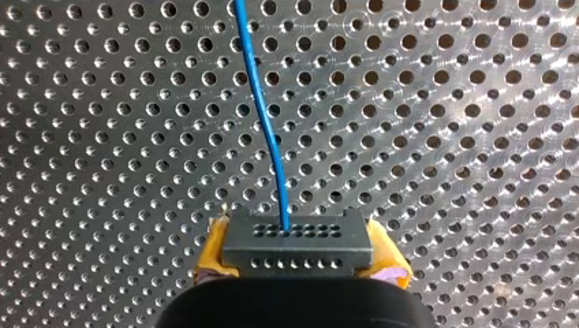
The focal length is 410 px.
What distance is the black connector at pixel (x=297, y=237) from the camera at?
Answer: approximately 115 mm
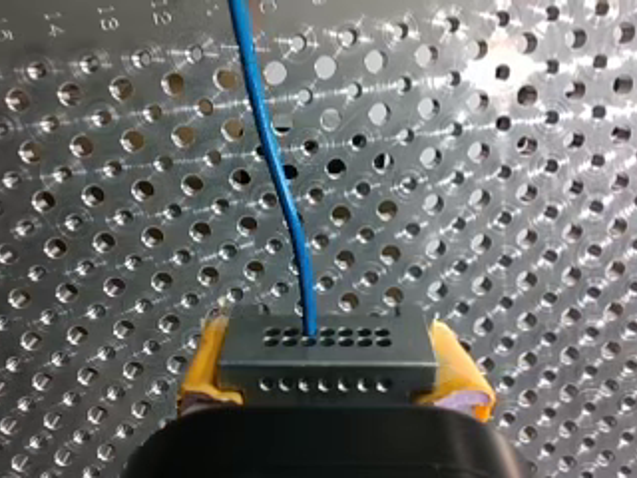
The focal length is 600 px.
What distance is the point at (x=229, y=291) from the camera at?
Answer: approximately 262 mm
